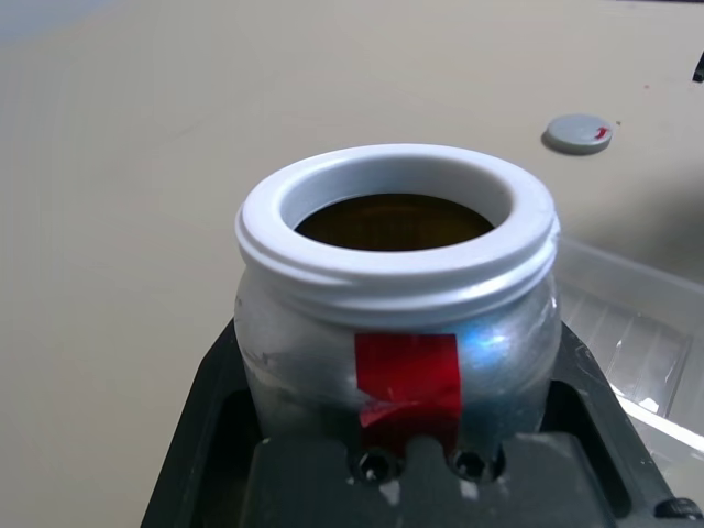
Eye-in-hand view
**What's the depth of the spot at pixel column 98, row 32 in this frame? Tell me briefly.**
665 millimeters from the camera.

**What's the depth of the spot at pixel column 248, row 92 in this frame? Tell me briefly.**
471 millimeters from the camera.

**What's the depth of the spot at pixel column 197, row 272 in this frame? Tell me briefly.**
281 millimeters from the camera.

**What's the depth of the spot at pixel column 286, row 424 in this frame? Tell me briefly.**
74 millimeters from the camera.

